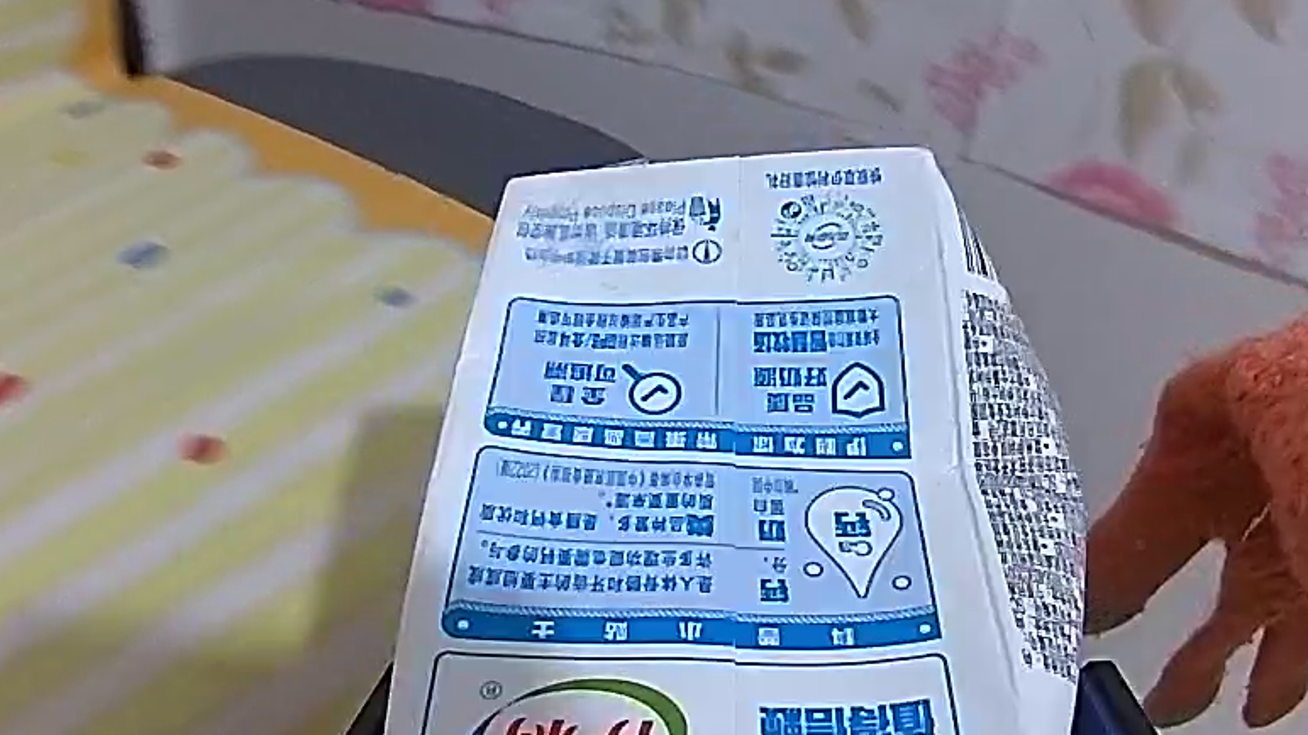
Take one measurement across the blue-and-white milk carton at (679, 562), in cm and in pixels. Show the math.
Real size ≈ 7.4 cm
Edges: (415, 562), (1080, 562)
Apparent size = 1080 − 415 = 665 px
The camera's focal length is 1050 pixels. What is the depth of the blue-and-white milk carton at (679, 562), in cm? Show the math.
Depth = focal length × real size / apparent size = 1050 × 7.4 / 665 = 11.7 cm
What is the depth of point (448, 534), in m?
0.113
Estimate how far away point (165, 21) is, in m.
0.737
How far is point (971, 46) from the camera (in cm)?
54.0
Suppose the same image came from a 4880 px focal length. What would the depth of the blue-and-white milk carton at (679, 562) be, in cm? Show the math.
Depth = focal length × real size / apparent size = 4880 × 7.4 / 665 = 54.3 cm
